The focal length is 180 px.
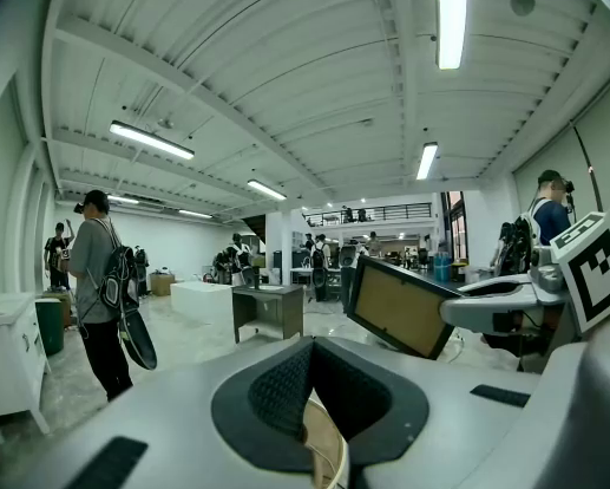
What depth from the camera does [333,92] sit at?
170.9 cm

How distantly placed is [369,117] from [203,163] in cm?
302.6

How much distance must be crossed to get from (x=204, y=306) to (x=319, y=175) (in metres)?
3.555

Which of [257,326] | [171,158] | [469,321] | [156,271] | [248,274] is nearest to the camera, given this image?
[469,321]

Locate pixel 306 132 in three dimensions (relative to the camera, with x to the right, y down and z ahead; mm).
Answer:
(10, -1686, 2467)

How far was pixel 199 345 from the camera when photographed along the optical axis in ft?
6.585

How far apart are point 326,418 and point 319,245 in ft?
13.382

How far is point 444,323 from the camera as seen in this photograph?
0.164 m

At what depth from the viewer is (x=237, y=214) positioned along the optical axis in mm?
5456

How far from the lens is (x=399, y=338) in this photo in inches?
8.53

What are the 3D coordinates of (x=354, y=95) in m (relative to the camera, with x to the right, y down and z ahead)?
(0.564, -1.763, 1.719)

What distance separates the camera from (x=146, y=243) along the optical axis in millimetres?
4567

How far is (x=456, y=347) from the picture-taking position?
160.6 cm

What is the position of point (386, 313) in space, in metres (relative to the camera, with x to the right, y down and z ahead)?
(0.117, 0.099, 0.232)

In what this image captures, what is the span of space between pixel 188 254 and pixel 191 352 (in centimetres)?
436.8

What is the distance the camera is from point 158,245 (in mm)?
4782

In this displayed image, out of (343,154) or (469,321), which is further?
(343,154)

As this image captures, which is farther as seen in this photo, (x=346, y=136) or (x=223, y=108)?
(x=346, y=136)

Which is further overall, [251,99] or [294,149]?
[294,149]

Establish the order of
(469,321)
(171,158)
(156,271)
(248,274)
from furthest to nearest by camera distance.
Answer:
(156,271), (248,274), (171,158), (469,321)

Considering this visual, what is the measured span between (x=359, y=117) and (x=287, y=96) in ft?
3.271

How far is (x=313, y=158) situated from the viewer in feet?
10.568

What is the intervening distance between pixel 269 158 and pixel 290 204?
2175 mm
